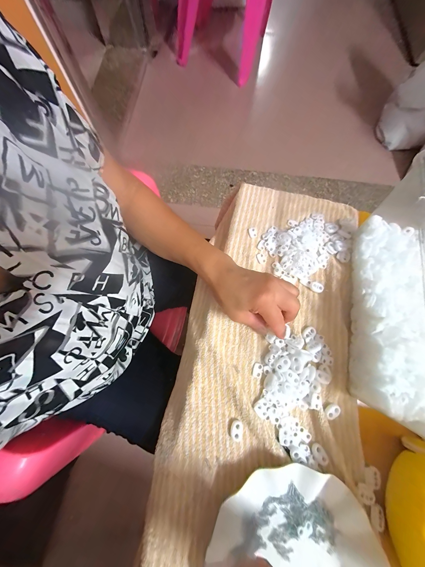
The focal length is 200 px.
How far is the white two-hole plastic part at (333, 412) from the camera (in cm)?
26.1
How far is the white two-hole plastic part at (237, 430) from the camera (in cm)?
25.3
